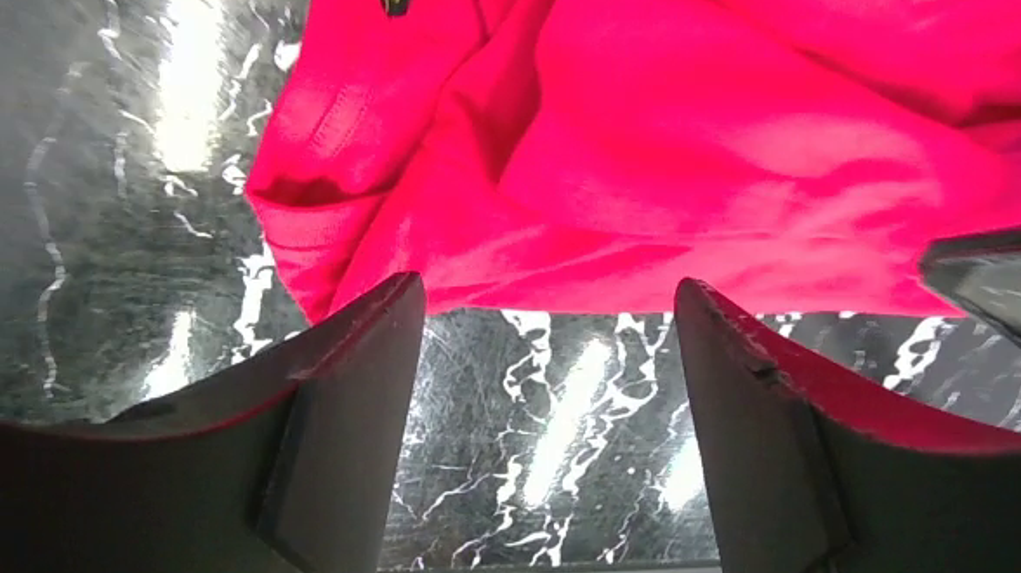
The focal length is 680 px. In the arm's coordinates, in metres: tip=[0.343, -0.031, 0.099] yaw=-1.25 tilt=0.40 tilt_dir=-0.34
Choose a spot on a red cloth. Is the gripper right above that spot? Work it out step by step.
Red cloth: at (761, 35)
Spot straight below the gripper: (497, 157)
Error right in the picture: about 0.089 m
Error up in the picture: about 0.027 m
Picture right, in the arm's axes = (cos(yaw), sin(yaw)) = (cos(-1.25), sin(-1.25)) = (0.315, -0.949)
Picture up, in the arm's axes = (-sin(yaw), cos(yaw)) = (0.949, 0.315)
Move = error right * picture right + error up * picture up = 0.089 * (0.315, -0.949) + 0.027 * (0.949, 0.315) = (0.054, -0.076) m
Goal = tip + move = (0.343, -0.031) + (0.054, -0.076) = (0.397, -0.107) m
Distance to move = sqrt(0.054^2 + (-0.076)^2) = 0.093 m
Lined up (within 0.02 m)? 0.093 >= 0.02, so no
